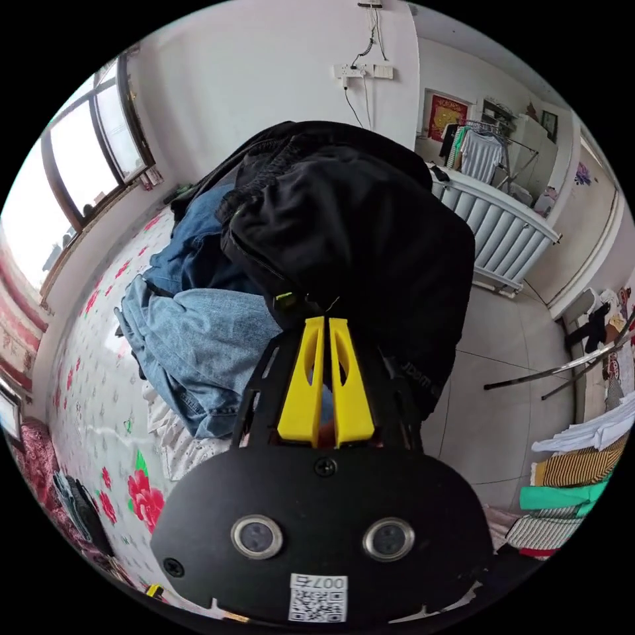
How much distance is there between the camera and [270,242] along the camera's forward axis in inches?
4.75

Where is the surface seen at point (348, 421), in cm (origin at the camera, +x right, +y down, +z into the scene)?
(1.1, 3.6, 6.3)

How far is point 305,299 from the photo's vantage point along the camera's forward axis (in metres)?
0.130

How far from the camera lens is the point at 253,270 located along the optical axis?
0.426ft

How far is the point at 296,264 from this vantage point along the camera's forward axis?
0.119 metres

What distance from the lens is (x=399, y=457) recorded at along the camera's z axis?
44 millimetres

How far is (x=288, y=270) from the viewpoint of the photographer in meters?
0.121

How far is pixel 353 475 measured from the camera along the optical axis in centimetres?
4.2

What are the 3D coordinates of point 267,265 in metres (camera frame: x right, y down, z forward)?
(-0.036, -0.041, 0.123)

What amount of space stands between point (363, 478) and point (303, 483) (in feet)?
0.055

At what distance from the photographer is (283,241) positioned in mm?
121

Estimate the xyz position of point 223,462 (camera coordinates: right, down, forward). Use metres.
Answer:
(-0.030, 0.043, 0.043)

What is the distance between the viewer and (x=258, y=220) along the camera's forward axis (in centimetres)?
12.5
